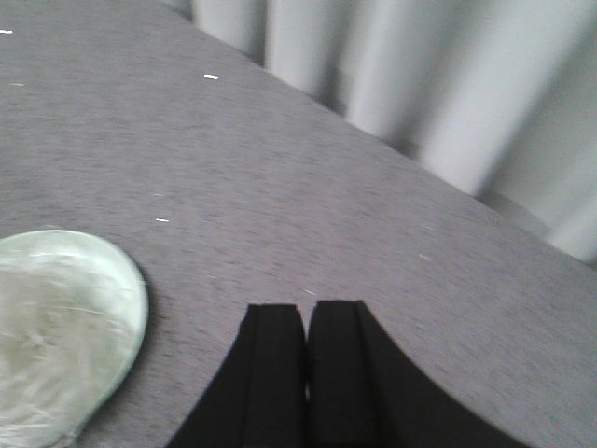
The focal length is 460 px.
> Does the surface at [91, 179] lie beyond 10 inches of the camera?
yes
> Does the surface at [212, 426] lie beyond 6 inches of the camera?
no
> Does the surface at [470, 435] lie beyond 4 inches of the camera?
no
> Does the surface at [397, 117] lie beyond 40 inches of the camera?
no
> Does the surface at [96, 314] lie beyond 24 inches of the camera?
no
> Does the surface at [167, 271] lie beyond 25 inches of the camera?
no
